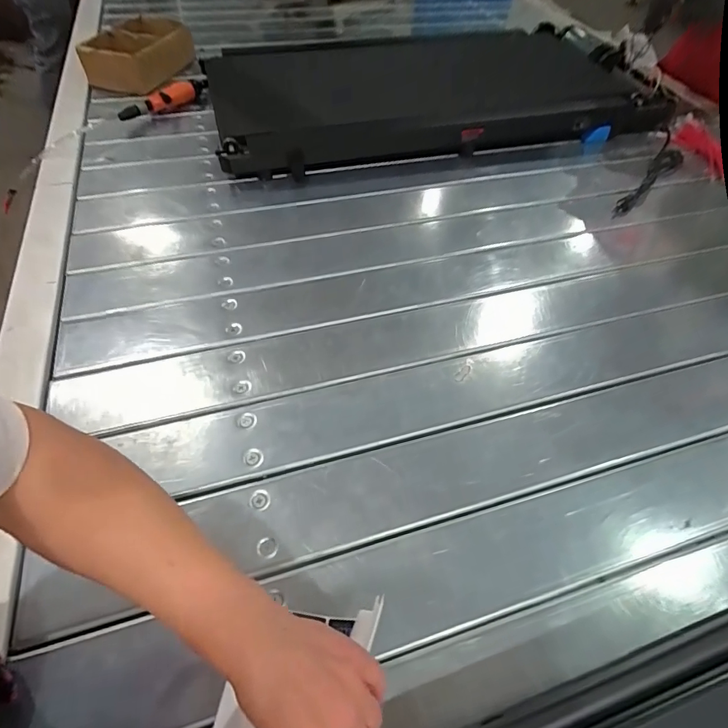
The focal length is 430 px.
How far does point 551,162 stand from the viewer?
967 mm

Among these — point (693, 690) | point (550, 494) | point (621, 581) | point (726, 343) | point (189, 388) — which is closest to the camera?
point (693, 690)

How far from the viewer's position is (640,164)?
1.026 meters

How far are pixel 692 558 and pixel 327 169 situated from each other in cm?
85.5

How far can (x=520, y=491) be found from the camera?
0.494 metres

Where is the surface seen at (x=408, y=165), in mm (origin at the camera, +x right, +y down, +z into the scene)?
(96, -428, 936)

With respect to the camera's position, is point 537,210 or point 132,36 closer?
point 537,210

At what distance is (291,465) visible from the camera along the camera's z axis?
1.632 ft

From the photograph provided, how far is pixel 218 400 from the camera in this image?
0.552 meters

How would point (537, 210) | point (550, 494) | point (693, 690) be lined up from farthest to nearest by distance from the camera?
point (537, 210)
point (550, 494)
point (693, 690)

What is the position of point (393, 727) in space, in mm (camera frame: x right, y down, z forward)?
(25, 306, 365)

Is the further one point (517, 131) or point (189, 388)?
point (517, 131)

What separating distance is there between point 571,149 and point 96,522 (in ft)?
3.826

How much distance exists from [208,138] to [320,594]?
93.2 cm

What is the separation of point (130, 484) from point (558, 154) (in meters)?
1.119

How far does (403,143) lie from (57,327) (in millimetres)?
718

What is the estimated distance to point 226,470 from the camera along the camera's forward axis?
48.9 centimetres

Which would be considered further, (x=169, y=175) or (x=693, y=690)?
(x=169, y=175)

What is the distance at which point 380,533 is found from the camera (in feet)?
1.495

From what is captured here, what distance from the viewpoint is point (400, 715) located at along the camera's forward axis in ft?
1.211

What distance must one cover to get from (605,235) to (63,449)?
967 mm

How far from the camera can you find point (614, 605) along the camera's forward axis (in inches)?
16.81

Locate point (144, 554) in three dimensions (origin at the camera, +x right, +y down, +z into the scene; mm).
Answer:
(-130, 113, 258)
